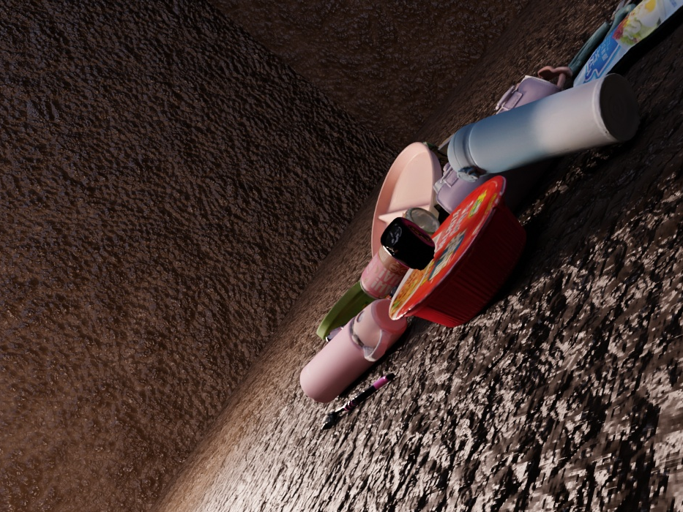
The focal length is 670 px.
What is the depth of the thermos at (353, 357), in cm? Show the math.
Edge pixels: (313, 400), (405, 318)
Real size across the view ≈ 16.9 cm
Apparent size = √((405 - 313)² + (400 - 318)²) = 123 px
Depth = focal length × real size / apparent size = 670 × 16.9 / 123 = 92.1 cm
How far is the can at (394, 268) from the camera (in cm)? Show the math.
Edge pixels: (425, 209), (372, 297)
Real size across the view ≈ 14.6 cm
Apparent size = √((425 - 372)² + (297 - 209)²) = 103 px
Depth = focal length × real size / apparent size = 670 × 14.6 / 103 = 95.0 cm
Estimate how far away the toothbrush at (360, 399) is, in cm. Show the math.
Edge pixels: (321, 427), (392, 372)
Real size across the view ≈ 11.2 cm
Apparent size = √((392 - 321)² + (427 - 372)²) = 90 px
Depth = focal length × real size / apparent size = 670 × 11.2 / 90 = 83.4 cm
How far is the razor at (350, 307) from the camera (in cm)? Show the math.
Edge pixels: (316, 334), (365, 291)
Real size across the view ≈ 9.2 cm
Apparent size = √((365 - 316)² + (334 - 291)²) = 65 px
Depth = focal length × real size / apparent size = 670 × 9.2 / 65 = 94.8 cm
